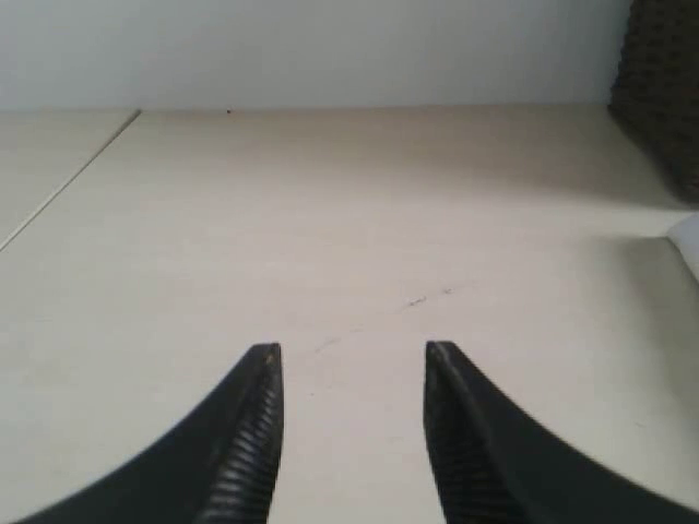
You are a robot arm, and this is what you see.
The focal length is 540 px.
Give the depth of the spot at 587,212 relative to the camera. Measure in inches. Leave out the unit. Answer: 18.1
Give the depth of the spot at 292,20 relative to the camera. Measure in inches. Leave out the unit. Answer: 24.3
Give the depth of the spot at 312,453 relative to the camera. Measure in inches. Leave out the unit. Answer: 11.5
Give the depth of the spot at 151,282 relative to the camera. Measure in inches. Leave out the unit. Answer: 16.5
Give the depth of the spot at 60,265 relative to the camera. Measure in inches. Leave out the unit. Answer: 17.5
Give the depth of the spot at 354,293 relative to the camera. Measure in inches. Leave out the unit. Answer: 15.6
